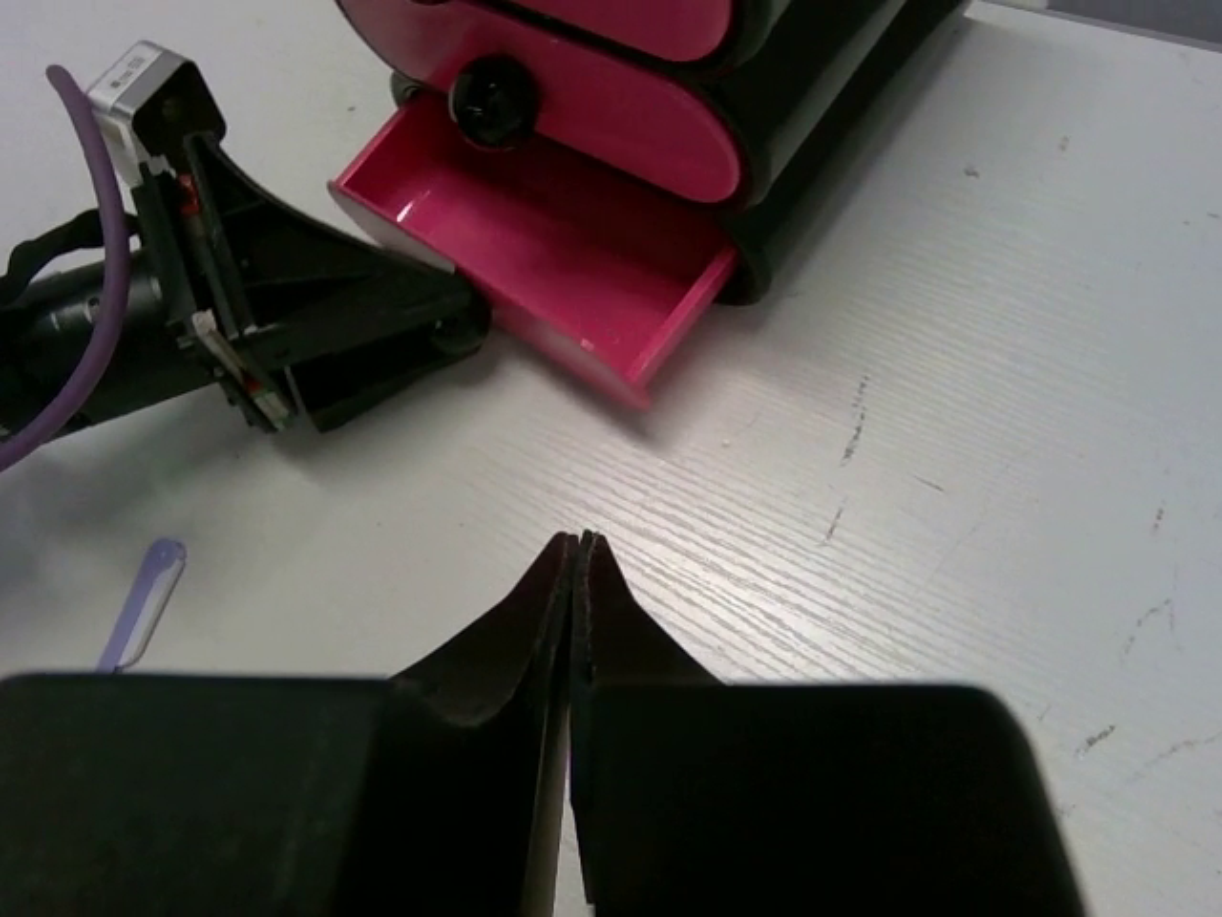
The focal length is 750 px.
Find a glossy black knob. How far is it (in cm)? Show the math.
Position in the image: (493, 94)
Endpoints: (451, 102), (537, 102)
Size in the image = 537 − 451 = 86 px
Real size ≈ 2.9 cm
Depth = focal length × real size / size in the image = 750 × 2.9 / 86 = 25.3 cm
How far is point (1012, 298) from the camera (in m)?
0.295
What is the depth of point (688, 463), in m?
0.297
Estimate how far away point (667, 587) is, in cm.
28.1
